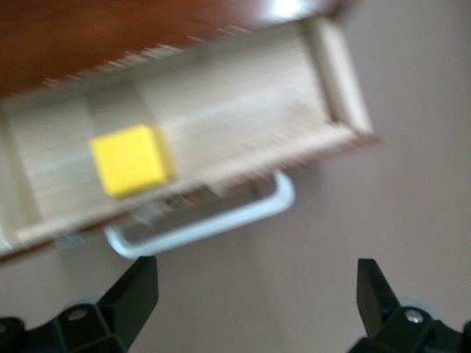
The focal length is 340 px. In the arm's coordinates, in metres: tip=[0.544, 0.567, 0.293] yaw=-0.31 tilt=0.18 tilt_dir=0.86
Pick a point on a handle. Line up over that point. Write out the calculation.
Handle: at (275, 203)
Spot straight below the gripper: (258, 214)
Offset right in the picture ≈ 0.017 m
Offset up in the picture ≈ 0.010 m
Picture right, in the arm's axes = (cos(yaw), sin(yaw)) = (cos(-0.31), sin(-0.31)) = (0.952, -0.305)
Picture up, in the arm's axes = (-sin(yaw), cos(yaw)) = (0.305, 0.952)
Move = offset right · picture right + offset up · picture up = 0.017 · (0.952, -0.305) + 0.010 · (0.305, 0.952) = (0.019, 0.004) m
Goal = tip + move = (0.544, 0.567) + (0.019, 0.004) = (0.563, 0.571) m
Length of the move = √(0.019² + 0.004²) = 0.019 m
Lined up before moving (within 0.02 m)? 0.019 < 0.02, so yes
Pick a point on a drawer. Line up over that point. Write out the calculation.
Drawer: at (248, 106)
Spot straight below the gripper: (258, 214)
Offset right in the picture ≈ -0.009 m
Offset up in the picture ≈ 0.106 m
Picture right, in the arm's axes = (cos(yaw), sin(yaw)) = (cos(-0.31), sin(-0.31)) = (0.952, -0.305)
Picture up, in the arm's axes = (-sin(yaw), cos(yaw)) = (0.305, 0.952)
Move = offset right · picture right + offset up · picture up = -0.009 · (0.952, -0.305) + 0.106 · (0.305, 0.952) = (0.024, 0.104) m
Goal = tip + move = (0.544, 0.567) + (0.024, 0.104) = (0.568, 0.671) m
Length of the move = √(0.024² + 0.104²) = 0.107 m
Lined up before moving (within 0.02 m)? 0.107 ≥ 0.02, so no
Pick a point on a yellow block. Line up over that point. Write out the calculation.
Yellow block: at (133, 158)
Spot straight below the gripper: (258, 214)
Offset right in the picture ≈ -0.102 m
Offset up in the picture ≈ 0.055 m
Picture right, in the arm's axes = (cos(yaw), sin(yaw)) = (cos(-0.31), sin(-0.31)) = (0.952, -0.305)
Picture up, in the arm's axes = (-sin(yaw), cos(yaw)) = (0.305, 0.952)
Move = offset right · picture right + offset up · picture up = -0.102 · (0.952, -0.305) + 0.055 · (0.305, 0.952) = (-0.080, 0.083) m
Goal = tip + move = (0.544, 0.567) + (-0.080, 0.083) = (0.464, 0.650) m
Length of the move = √((-0.080)² + 0.083²) = 0.115 m
Lined up before moving (within 0.02 m)? 0.115 ≥ 0.02, so no
